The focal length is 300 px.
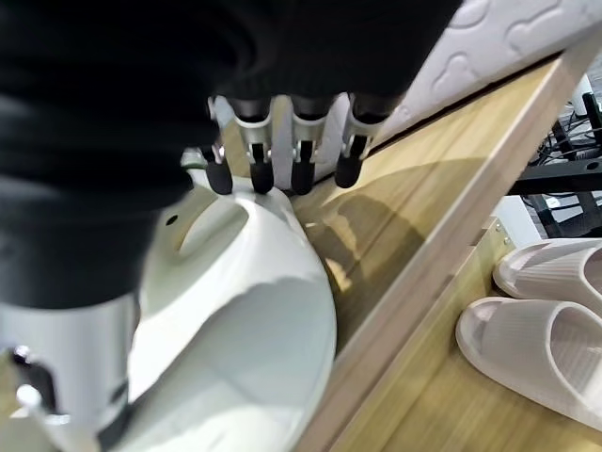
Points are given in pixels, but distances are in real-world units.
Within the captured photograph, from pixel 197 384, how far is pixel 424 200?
0.352 feet

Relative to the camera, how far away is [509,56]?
0.131 meters

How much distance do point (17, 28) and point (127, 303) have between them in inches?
1.85

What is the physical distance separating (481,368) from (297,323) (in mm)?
300

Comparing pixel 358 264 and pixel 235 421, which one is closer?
pixel 235 421

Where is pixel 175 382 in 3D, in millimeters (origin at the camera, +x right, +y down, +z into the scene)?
(-30, 38, 80)

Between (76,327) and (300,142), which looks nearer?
(76,327)

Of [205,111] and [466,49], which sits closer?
[205,111]

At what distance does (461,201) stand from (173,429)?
0.116m

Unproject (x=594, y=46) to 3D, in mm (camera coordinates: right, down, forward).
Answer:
(133, -84, 124)

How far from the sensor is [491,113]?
0.132m

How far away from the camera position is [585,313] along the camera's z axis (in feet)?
0.779

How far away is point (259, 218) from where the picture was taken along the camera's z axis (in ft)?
0.400

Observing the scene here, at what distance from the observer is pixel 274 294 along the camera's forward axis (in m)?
0.095

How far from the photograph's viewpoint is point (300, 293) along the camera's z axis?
0.097 meters

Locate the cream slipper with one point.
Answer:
[518,350]

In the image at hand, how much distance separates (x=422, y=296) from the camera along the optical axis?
0.109 meters

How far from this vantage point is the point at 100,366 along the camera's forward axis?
0.203 feet
